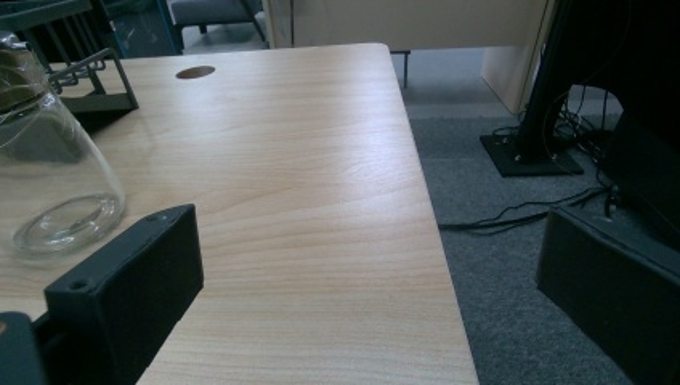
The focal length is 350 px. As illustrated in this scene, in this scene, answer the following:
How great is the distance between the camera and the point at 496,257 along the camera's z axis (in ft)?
3.287

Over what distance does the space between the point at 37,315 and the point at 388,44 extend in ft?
5.230

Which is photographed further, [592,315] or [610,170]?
[610,170]

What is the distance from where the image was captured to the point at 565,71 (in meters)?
1.128

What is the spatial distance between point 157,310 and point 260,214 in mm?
141

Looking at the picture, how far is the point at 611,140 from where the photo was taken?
44.10 inches

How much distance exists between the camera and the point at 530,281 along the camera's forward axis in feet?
3.044

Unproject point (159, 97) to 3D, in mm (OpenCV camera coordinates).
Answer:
(-199, -105, 385)

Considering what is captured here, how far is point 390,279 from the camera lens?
0.543ft

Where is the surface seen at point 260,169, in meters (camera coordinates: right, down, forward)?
(-0.057, -0.016, 0.251)

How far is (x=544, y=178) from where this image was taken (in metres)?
1.265

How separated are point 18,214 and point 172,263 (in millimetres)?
157

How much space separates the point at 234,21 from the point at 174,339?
3.356 metres

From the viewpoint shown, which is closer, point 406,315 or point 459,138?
point 406,315

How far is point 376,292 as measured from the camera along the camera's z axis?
0.527ft

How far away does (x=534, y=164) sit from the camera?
1313 millimetres

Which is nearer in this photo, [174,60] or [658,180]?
[174,60]

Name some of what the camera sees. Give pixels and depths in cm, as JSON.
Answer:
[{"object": "lidded jar", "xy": [48, 175], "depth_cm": 17.6}]
